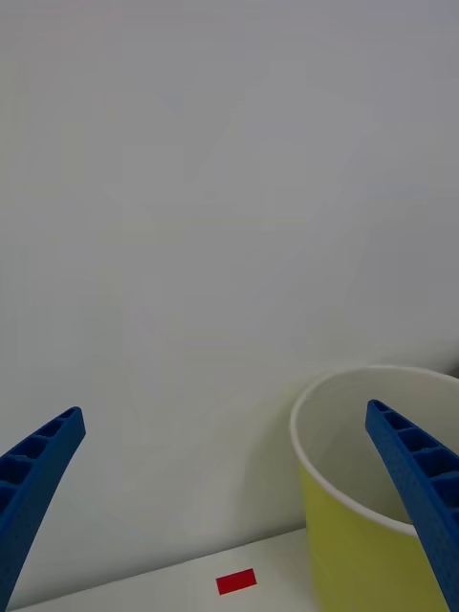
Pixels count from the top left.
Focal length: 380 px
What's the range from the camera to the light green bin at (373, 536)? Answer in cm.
Approx. 27.1 cm.
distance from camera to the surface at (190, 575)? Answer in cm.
Approx. 45.1 cm.
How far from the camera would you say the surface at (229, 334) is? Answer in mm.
Approx. 367 mm.
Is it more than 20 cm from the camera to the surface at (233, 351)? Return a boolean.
True
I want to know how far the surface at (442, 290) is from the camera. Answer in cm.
Approx. 40.7 cm.
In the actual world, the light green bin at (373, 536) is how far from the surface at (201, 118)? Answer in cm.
Approx. 34.0 cm.
